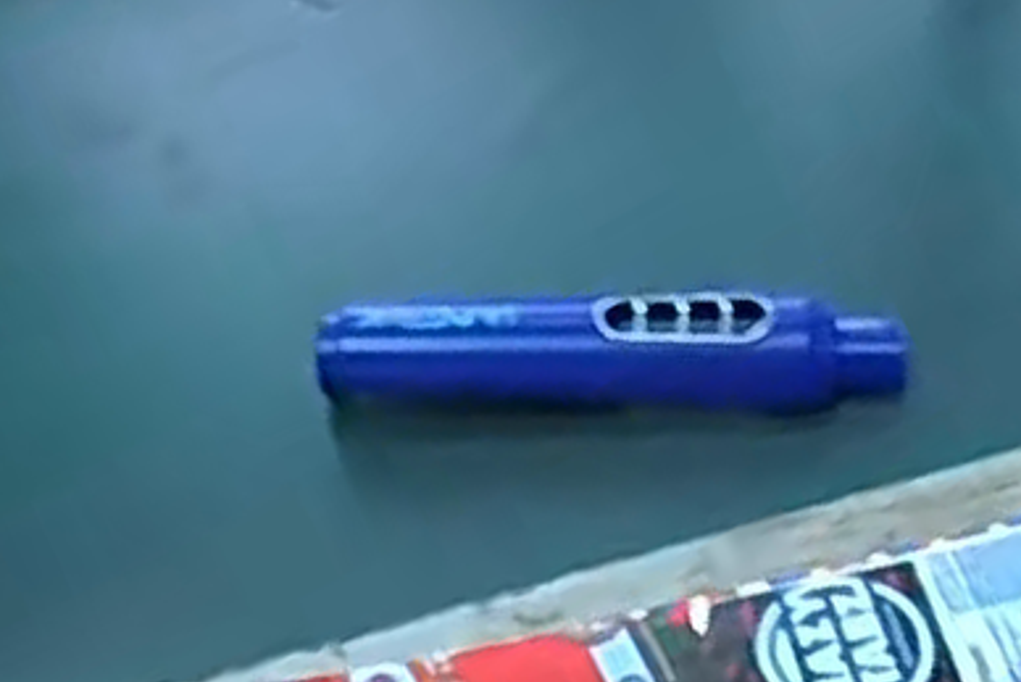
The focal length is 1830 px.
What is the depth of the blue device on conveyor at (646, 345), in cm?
54.3
